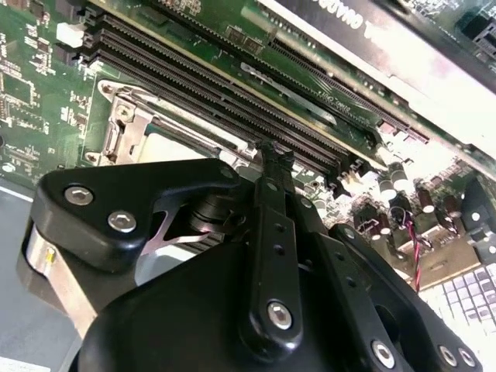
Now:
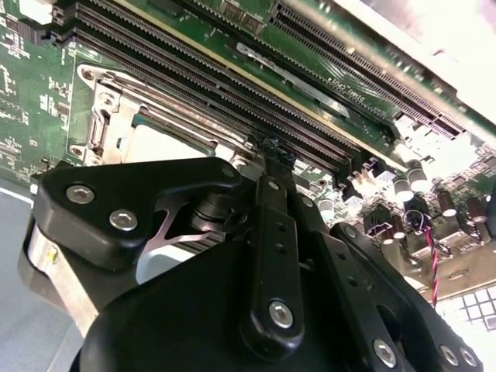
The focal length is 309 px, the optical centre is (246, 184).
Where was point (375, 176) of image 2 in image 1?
[361, 176]
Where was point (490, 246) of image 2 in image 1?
[466, 238]
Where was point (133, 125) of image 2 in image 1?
[146, 134]
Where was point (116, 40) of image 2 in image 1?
[134, 59]
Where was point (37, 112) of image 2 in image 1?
[57, 122]
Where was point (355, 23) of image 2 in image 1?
[333, 56]
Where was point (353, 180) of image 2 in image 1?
[342, 180]
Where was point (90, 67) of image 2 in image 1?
[109, 83]
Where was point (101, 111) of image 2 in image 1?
[117, 121]
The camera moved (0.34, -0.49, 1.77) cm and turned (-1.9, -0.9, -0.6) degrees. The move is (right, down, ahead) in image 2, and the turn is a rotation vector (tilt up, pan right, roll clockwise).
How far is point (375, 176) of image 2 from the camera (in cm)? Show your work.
Same point in image 1: (361, 176)
Lens distortion: small
Corrected for the turn = (361, 176) rotated by (1.9, 0.9, 0.6) degrees = (367, 167)
Disparity in y = 167 − 176 = -9 px, too small to triangulate
Depth by eye ≈ 13.3 cm
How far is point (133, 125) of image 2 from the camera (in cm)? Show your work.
Same point in image 1: (146, 134)
Lens distortion: small
Corrected for the turn = (146, 134) rotated by (1.9, 0.9, 0.6) degrees = (151, 123)
Disparity in x = 151 − 133 = 18 px
Pixels from centre = 151 − 246 = -95 px
Depth = (focal length × move right − pixels from centre × move ahead) / disparity = (309 × 0.34 − (-95) × 1.77) / 18 = (105.06 − (-168.15)) / 18 = 273.21 / 18 = 15.2 cm
